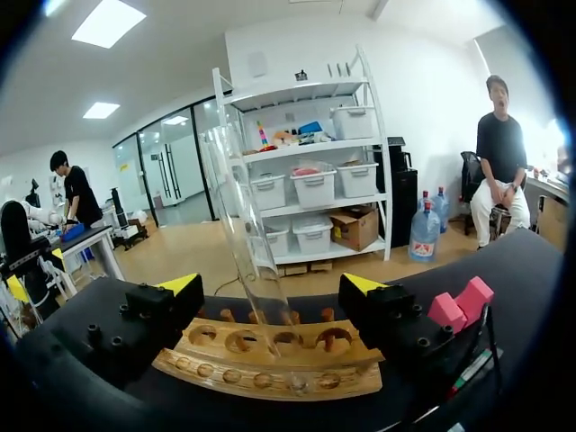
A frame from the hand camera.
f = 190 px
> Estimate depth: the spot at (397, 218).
144 centimetres.
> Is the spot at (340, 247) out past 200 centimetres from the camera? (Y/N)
N.
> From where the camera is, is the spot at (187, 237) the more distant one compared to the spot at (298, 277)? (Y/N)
Y.
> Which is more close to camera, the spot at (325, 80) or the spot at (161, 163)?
The spot at (325, 80).
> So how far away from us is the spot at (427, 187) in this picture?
159 centimetres.
